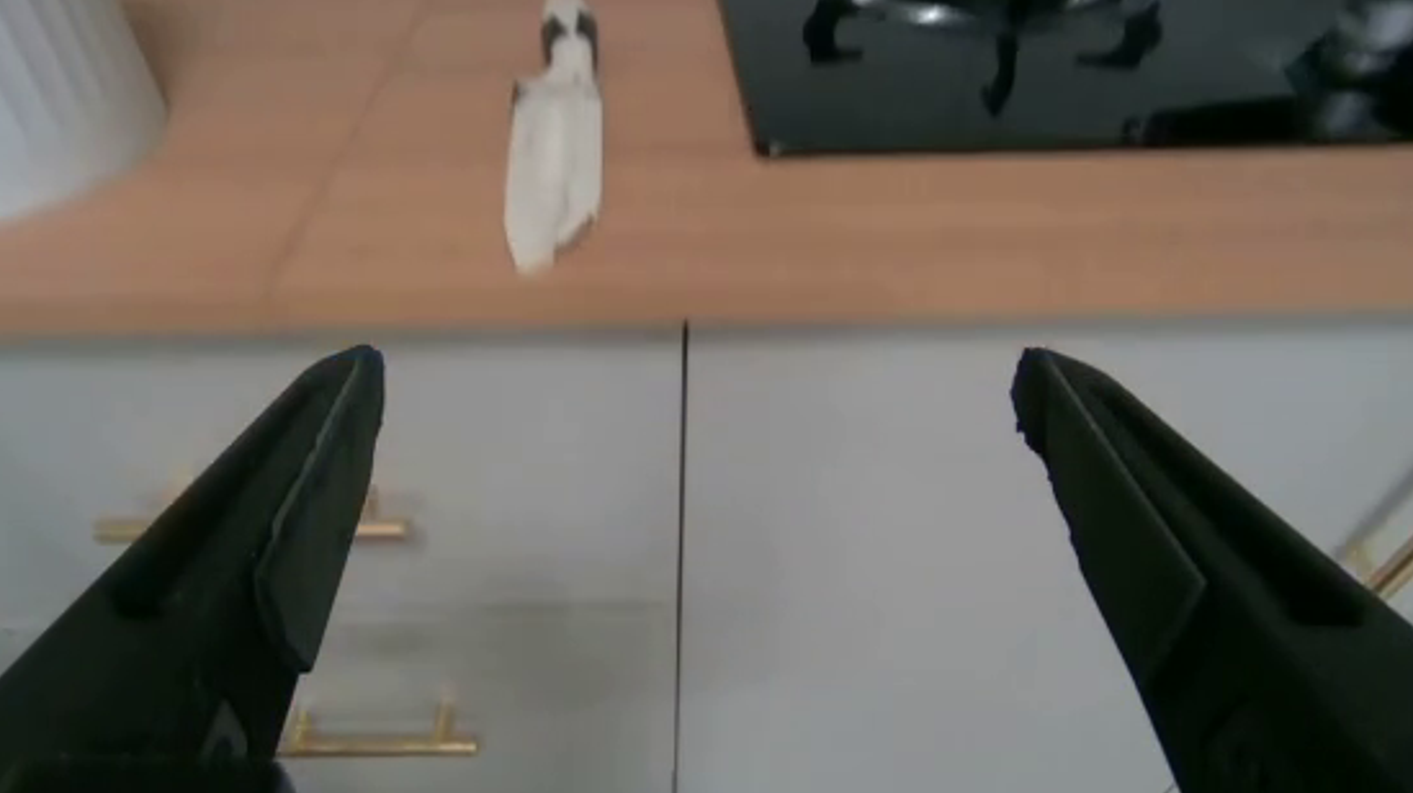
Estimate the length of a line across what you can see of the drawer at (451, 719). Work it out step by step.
True size: about 26.6 cm
Edge pixels: (312, 719), (673, 719)
Size in pixels = 673 - 312 = 361 px
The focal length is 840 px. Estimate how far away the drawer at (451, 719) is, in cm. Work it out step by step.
Depth = focal length * true size / size in pixels = 840 * 26.6 / 361 = 61.9 cm
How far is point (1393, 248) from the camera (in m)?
0.312
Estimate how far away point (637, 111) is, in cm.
37.7
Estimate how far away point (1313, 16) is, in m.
0.433
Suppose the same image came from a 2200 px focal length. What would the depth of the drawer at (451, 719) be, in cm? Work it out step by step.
Depth = focal length * true size / size in pixels = 2200 * 26.6 / 361 = 162.1 cm
